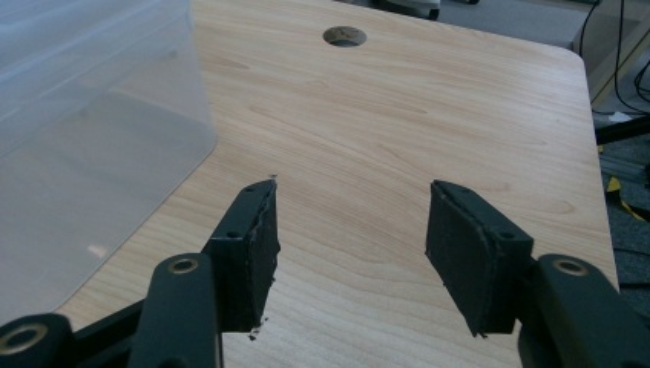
[request] For this image, determine the depth of the box wall @ 94,115. Use a full sentence.
[reply] From where the picture was taken, the box wall @ 94,115 is about 6.1 inches away.
[request] Camera distance of the spot at 342,174? Use a full sentence.
[reply] The spot at 342,174 lies at roughly 9.4 inches from the camera.
[request] How much more remote from the camera is the spot at 186,89 than the spot at 26,187? Use a full sentence.
[reply] The spot at 186,89 sits deeper in the scene than the spot at 26,187, by 2.6 inches.
[request] What's the straight distance from the box wall @ 94,115 over to the spot at 560,235? Use a full sentence.
[reply] The Euclidean distance from the box wall @ 94,115 to the spot at 560,235 measures 10.7 inches.
